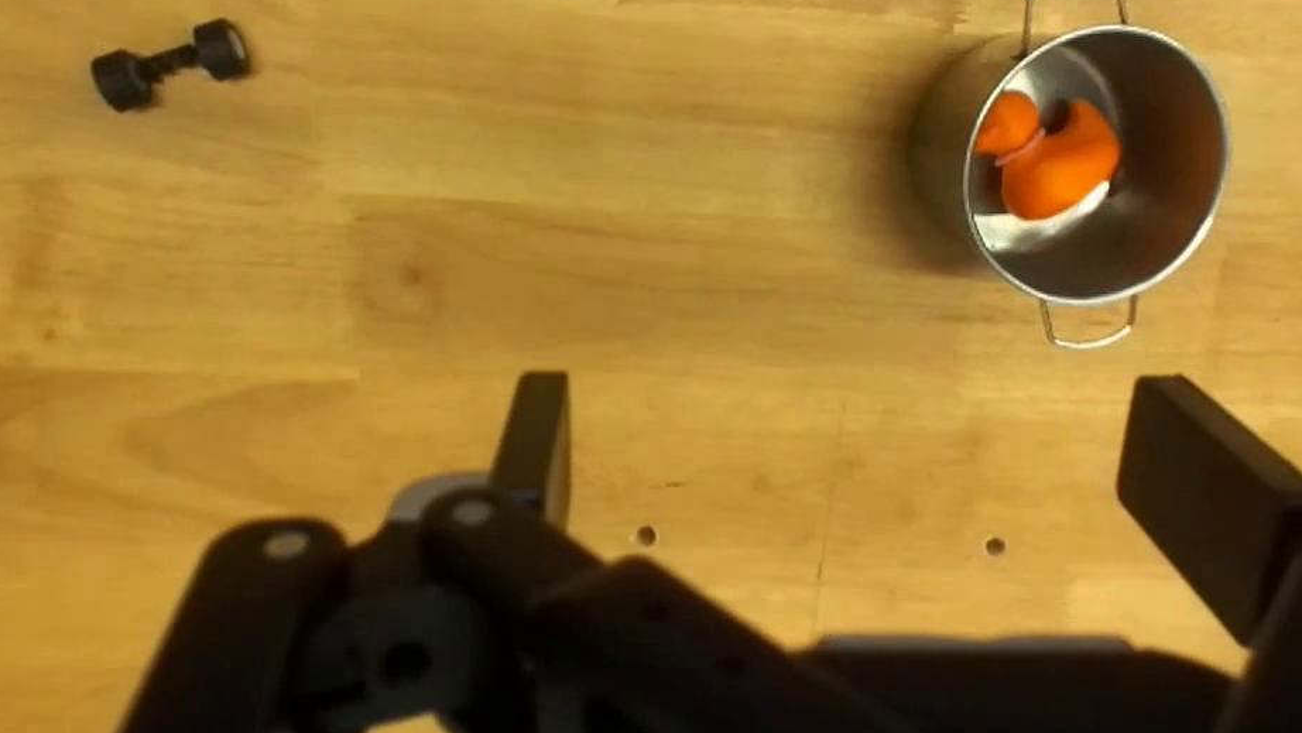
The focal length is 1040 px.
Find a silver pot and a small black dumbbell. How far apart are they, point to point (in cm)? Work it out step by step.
Silver pot: at (1083, 257), depth ≈ 40.2 cm
Small black dumbbell: at (123, 71), depth ≈ 37.3 cm
Gap across the image ≈ 36.4 cm
Depth gap = 40.2 - 37.3 = 2.9 cm
Total distance = sqrt(gap across the image^2 + depth gap^2) = sqrt(36.4^2 + 2.9^2) = 36.5 cm
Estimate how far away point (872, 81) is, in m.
0.41
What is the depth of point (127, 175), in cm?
39.4
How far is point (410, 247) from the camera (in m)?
0.41
